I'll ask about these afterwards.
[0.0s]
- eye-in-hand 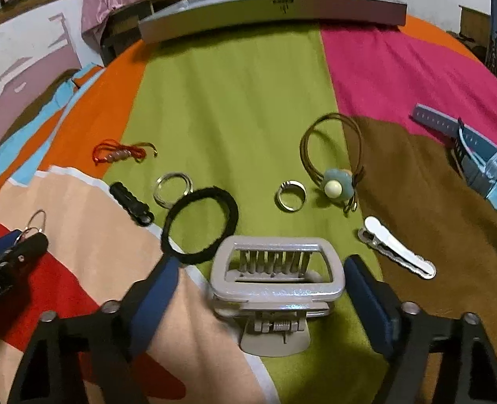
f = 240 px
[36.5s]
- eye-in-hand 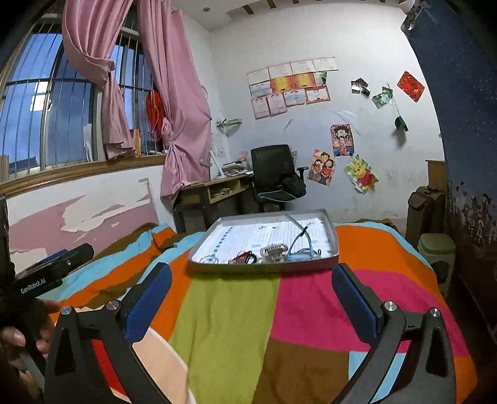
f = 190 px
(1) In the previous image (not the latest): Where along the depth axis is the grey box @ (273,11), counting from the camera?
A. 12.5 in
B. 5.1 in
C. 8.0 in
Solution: C
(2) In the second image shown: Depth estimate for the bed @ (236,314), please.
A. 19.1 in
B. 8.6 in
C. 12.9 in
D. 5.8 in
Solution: C
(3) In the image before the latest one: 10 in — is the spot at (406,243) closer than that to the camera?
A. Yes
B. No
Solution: A
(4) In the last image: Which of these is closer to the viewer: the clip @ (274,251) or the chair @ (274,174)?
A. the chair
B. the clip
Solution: B
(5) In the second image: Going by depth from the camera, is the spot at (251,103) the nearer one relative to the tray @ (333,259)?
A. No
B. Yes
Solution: A
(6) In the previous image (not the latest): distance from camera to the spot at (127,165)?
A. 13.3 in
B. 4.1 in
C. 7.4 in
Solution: C
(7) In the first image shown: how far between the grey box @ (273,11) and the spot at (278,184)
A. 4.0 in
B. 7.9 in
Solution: B
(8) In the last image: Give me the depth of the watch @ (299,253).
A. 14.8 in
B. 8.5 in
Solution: A
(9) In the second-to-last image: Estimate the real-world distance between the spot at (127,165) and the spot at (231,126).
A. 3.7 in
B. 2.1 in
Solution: A
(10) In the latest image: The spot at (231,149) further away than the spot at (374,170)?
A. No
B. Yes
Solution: B
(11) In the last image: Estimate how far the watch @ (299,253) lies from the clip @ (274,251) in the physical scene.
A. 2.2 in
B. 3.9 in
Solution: A
